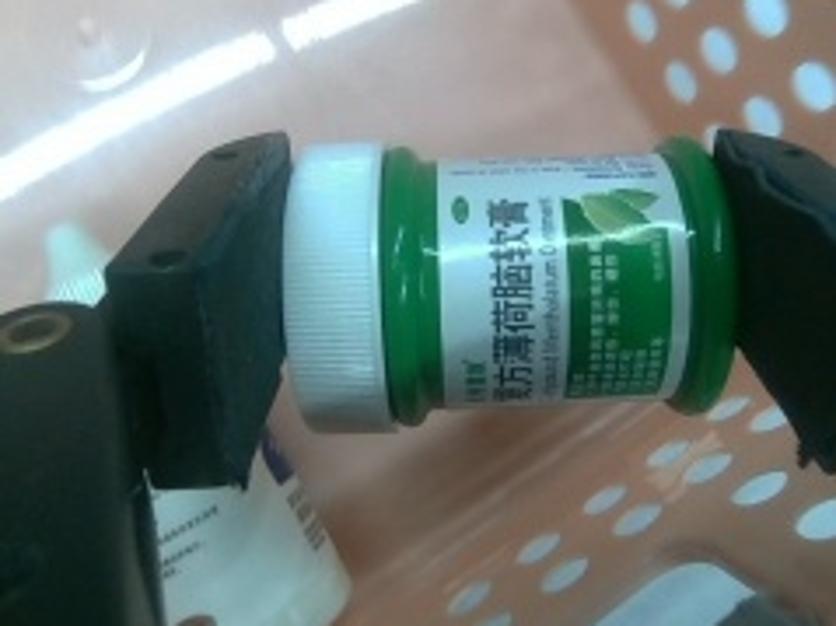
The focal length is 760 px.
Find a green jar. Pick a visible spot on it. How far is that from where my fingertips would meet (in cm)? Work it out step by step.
Where the fingertips would meet: at (496, 205), depth ≈ 10.8 cm
Green jar: at (505, 281), depth ≈ 8.4 cm
Ahead = object depth - fingertip depth = 8.4 - 10.8 = -2.4 cm
Right of the fingertips ≈ 0.0 cm
Down from the fingertips ≈ 0.9 cm
Straight-line distance = √(ahead² + right² + down²) = √((-2.4)² + 0.0² + 0.9²) = 2.6 cm
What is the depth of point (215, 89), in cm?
16.4
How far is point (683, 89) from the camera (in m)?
0.156
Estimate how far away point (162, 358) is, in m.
0.067
